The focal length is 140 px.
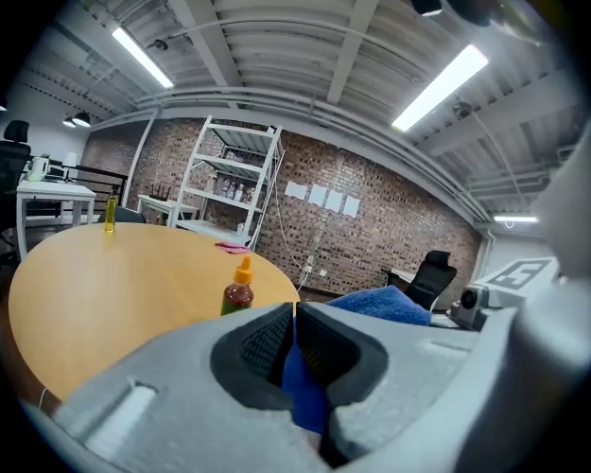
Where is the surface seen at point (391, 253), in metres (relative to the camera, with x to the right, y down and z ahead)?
(1.664, 0.290, 2.186)

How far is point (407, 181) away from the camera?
2.054 m

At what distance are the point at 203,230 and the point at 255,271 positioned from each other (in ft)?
4.096

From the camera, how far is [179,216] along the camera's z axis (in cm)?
156.4

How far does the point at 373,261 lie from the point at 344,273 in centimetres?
53.1

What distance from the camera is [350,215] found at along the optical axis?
2096 millimetres

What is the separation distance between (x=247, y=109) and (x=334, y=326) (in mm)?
3006

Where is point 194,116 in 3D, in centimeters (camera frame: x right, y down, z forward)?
(-186.7, -220.2, 181.3)

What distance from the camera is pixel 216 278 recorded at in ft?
1.456

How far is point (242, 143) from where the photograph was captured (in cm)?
173.7

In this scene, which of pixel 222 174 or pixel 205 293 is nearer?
pixel 205 293

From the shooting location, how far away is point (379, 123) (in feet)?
5.583

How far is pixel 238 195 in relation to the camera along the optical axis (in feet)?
4.985

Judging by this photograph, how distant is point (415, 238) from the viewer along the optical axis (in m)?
2.163

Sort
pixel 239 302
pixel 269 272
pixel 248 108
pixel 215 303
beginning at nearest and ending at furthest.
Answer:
pixel 239 302 → pixel 215 303 → pixel 269 272 → pixel 248 108

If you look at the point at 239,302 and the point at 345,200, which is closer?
the point at 239,302

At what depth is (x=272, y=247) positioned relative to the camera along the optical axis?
211.1 cm

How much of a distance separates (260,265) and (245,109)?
271.1 cm

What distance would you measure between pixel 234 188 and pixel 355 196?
1.708m

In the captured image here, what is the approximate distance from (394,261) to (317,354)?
2777 mm

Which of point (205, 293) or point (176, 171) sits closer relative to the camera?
point (205, 293)

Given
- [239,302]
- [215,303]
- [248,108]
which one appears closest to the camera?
[239,302]

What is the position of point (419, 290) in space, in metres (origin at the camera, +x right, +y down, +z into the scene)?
(1.036, 0.460, 0.933)
